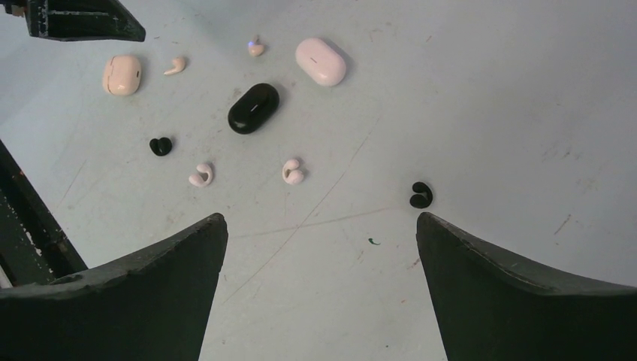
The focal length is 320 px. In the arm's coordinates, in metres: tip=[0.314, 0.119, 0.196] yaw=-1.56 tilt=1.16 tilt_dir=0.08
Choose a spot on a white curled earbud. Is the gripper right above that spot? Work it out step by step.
White curled earbud: at (293, 174)
Where the gripper would land: (349, 247)
Offset right in the picture ≈ -0.056 m
Offset up in the picture ≈ 0.076 m
Picture right, in the arm's axes = (cos(yaw), sin(yaw)) = (cos(-1.56), sin(-1.56)) = (0.011, -1.000)
Picture up, in the arm's axes = (-sin(yaw), cos(yaw)) = (1.000, 0.011)
Move = offset right * picture right + offset up * picture up = -0.056 * (0.011, -1.000) + 0.076 * (1.000, 0.011) = (0.075, 0.057) m
Target = tip + move = (0.314, 0.119) + (0.075, 0.057) = (0.389, 0.176) m
Distance to move = sqrt(0.075^2 + 0.057^2) = 0.094 m
Lined up (within 0.02 m)? 0.094 >= 0.02, so no
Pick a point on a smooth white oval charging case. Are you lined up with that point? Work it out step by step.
Smooth white oval charging case: at (319, 60)
Where the gripper would land: (349, 247)
Offset right in the picture ≈ -0.026 m
Offset up in the picture ≈ 0.202 m
Picture right, in the arm's axes = (cos(yaw), sin(yaw)) = (cos(-1.56), sin(-1.56)) = (0.011, -1.000)
Picture up, in the arm's axes = (-sin(yaw), cos(yaw)) = (1.000, 0.011)
Move = offset right * picture right + offset up * picture up = -0.026 * (0.011, -1.000) + 0.202 * (1.000, 0.011) = (0.202, 0.028) m
Target = tip + move = (0.314, 0.119) + (0.202, 0.028) = (0.516, 0.147) m
Distance to move = sqrt(0.202^2 + 0.028^2) = 0.204 m
Lined up (within 0.02 m)? 0.204 >= 0.02, so no
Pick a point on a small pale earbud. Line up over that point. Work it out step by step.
Small pale earbud: at (255, 48)
Where the gripper would land: (349, 247)
Offset right in the picture ≈ -0.106 m
Offset up in the picture ≈ 0.237 m
Picture right, in the arm's axes = (cos(yaw), sin(yaw)) = (cos(-1.56), sin(-1.56)) = (0.011, -1.000)
Picture up, in the arm's axes = (-sin(yaw), cos(yaw)) = (1.000, 0.011)
Move = offset right * picture right + offset up * picture up = -0.106 * (0.011, -1.000) + 0.237 * (1.000, 0.011) = (0.236, 0.109) m
Target = tip + move = (0.314, 0.119) + (0.236, 0.109) = (0.550, 0.228) m
Distance to move = sqrt(0.236^2 + 0.109^2) = 0.260 m
Lined up to begin with (within 0.02 m)? 0.260 >= 0.02, so no
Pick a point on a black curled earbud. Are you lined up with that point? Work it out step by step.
Black curled earbud: at (160, 144)
Where the gripper would land: (349, 247)
Offset right in the picture ≈ -0.218 m
Offset up in the picture ≈ 0.119 m
Picture right, in the arm's axes = (cos(yaw), sin(yaw)) = (cos(-1.56), sin(-1.56)) = (0.011, -1.000)
Picture up, in the arm's axes = (-sin(yaw), cos(yaw)) = (1.000, 0.011)
Move = offset right * picture right + offset up * picture up = -0.218 * (0.011, -1.000) + 0.119 * (1.000, 0.011) = (0.117, 0.219) m
Target = tip + move = (0.314, 0.119) + (0.117, 0.219) = (0.431, 0.338) m
Distance to move = sqrt(0.117^2 + 0.219^2) = 0.248 m
Lined up (within 0.02 m)? 0.248 >= 0.02, so no
